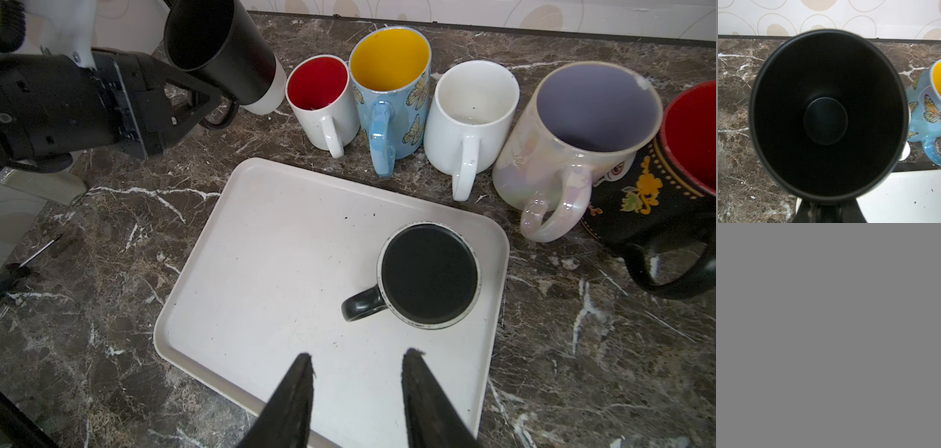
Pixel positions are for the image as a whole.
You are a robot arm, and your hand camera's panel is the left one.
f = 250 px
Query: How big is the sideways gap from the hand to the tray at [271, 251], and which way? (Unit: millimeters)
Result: left by 112mm
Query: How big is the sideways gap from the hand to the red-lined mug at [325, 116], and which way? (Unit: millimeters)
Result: left by 36mm
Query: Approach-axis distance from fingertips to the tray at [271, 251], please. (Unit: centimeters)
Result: 22.0cm
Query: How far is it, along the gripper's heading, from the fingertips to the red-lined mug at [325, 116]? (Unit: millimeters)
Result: 261mm
